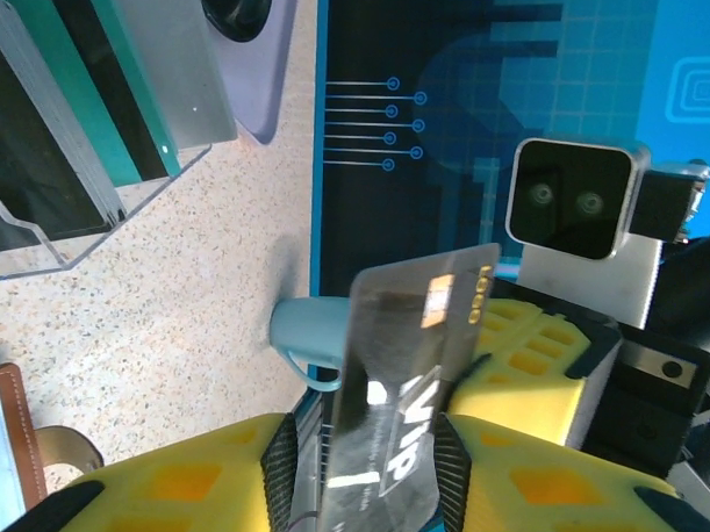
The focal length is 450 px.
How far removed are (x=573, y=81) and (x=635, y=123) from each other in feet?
0.313

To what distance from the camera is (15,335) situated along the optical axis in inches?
8.38

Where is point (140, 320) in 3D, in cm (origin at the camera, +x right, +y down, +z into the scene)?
(-14.2, 3.6, 29.8)

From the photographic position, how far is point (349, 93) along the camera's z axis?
0.661 metres

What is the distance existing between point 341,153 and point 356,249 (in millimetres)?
145

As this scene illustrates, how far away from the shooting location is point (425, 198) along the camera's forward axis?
2.163 ft

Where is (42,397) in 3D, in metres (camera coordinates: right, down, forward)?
(-0.160, 0.067, 0.230)

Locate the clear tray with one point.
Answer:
[61,245]

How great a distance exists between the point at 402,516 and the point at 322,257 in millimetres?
603

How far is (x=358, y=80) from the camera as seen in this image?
2.150 feet

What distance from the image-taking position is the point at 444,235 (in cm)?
66.2

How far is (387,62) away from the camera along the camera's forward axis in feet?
2.105

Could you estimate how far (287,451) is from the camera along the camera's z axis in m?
0.083

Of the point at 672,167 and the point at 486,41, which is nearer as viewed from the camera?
the point at 672,167

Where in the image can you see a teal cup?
[308, 335]

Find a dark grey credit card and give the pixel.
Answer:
(413,375)

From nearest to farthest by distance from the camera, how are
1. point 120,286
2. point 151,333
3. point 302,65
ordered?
point 120,286
point 151,333
point 302,65

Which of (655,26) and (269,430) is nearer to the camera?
(269,430)

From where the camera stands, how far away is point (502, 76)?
608 millimetres

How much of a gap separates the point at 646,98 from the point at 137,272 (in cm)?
62.2
